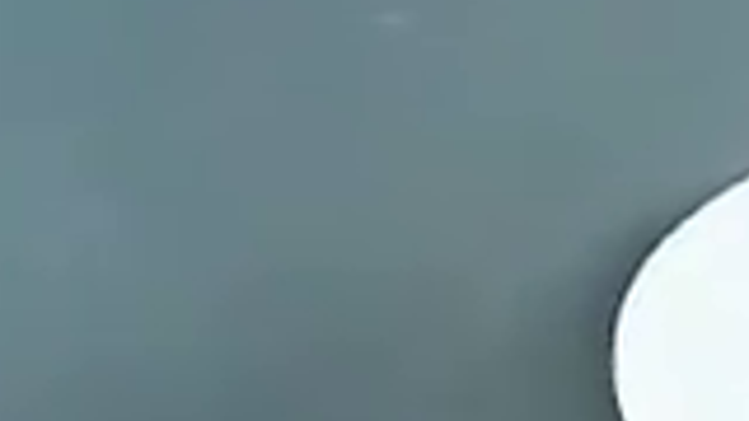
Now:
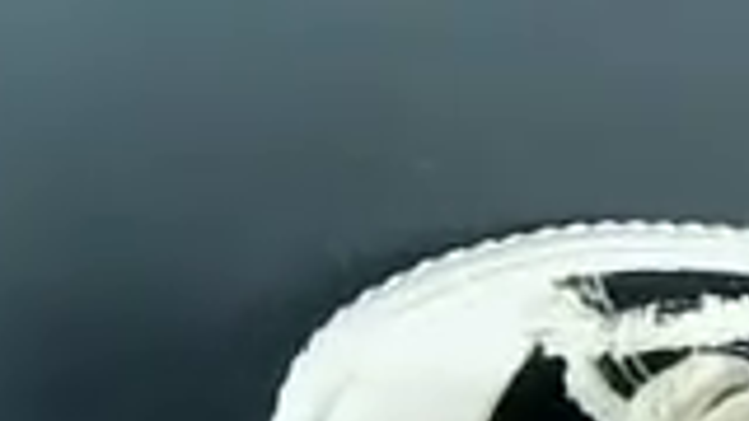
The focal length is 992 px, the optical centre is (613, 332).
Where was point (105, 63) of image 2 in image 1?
[280, 147]
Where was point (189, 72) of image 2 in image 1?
[372, 136]
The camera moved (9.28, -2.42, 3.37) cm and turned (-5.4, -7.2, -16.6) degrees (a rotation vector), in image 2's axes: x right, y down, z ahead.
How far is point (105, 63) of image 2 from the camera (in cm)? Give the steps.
Same point in image 1: (280, 147)
Lens distortion: too large to triangulate
Depth by eye ≈ 22.3 cm
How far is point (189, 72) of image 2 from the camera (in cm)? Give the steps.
Same point in image 1: (372, 136)
Lens distortion: too large to triangulate
Depth by eye ≈ 22.3 cm
